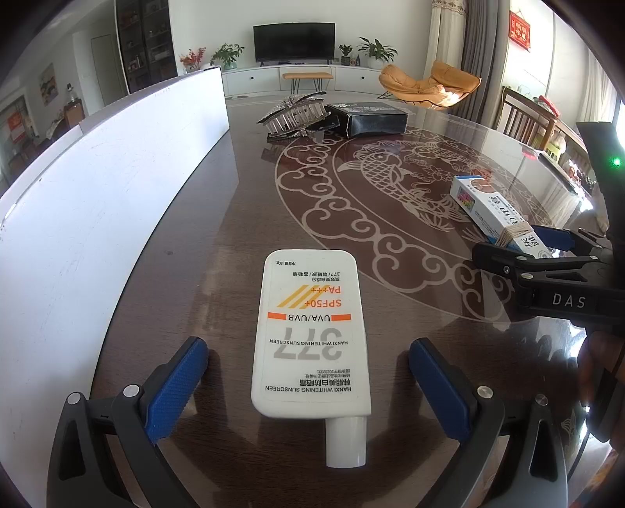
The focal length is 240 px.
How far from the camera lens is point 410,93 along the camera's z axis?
1.354 meters

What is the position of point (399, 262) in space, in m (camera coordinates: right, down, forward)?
(0.059, -0.005, 0.144)

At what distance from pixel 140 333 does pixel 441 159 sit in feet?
1.125

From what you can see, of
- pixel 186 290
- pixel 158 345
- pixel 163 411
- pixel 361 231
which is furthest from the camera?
pixel 361 231

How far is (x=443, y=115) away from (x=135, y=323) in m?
0.642

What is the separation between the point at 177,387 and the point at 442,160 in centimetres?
32.5

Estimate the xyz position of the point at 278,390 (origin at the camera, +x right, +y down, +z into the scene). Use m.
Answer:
(-0.010, 0.046, 0.084)

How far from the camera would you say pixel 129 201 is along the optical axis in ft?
0.426

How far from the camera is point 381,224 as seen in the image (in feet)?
0.538

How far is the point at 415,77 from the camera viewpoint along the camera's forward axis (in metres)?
1.842

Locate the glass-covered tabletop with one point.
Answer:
(242,203)

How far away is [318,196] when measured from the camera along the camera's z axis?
184mm

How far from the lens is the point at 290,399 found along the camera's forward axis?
0.082m

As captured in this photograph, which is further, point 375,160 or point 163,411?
point 375,160

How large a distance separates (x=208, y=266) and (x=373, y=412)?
12.5 centimetres

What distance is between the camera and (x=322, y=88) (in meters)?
2.063

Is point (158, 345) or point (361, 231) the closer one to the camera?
point (158, 345)

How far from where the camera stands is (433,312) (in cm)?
12.2
